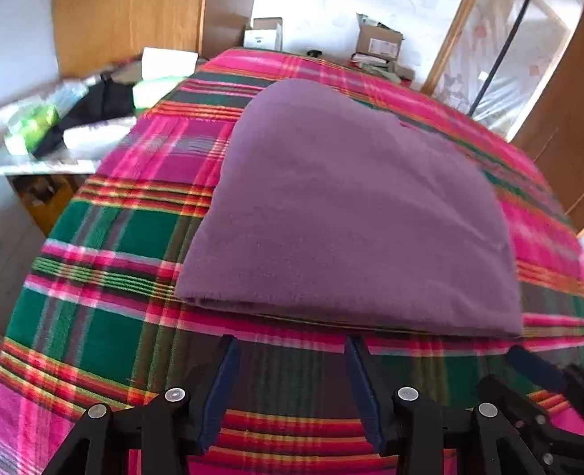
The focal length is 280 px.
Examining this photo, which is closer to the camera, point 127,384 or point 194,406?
point 194,406

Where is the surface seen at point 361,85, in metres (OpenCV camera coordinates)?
(0.130, -0.298, 0.465)

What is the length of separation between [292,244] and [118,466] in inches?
4.90

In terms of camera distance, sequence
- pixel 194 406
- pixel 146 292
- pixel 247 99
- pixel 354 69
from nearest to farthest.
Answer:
pixel 194 406 → pixel 146 292 → pixel 247 99 → pixel 354 69

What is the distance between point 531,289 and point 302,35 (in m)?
1.631

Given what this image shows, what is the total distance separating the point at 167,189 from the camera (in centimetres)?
19.3

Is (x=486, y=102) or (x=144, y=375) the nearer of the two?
(x=144, y=375)

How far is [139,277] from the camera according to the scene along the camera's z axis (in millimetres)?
146

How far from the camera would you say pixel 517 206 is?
33.0 centimetres

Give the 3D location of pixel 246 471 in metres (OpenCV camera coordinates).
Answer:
(-0.022, 0.109, 0.095)

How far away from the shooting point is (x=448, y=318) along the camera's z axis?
0.144 meters

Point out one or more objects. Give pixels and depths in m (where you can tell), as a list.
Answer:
- plaid blanket (118, 240): 0.158 m
- purple cloth (341, 204)

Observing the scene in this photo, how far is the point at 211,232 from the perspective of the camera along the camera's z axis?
0.463 ft

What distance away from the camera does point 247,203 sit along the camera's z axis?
5.87 inches

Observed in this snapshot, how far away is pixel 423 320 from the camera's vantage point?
0.459 feet

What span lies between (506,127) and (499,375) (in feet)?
7.541

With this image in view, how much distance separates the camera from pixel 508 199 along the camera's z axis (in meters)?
0.334

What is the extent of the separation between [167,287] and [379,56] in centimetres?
160.1
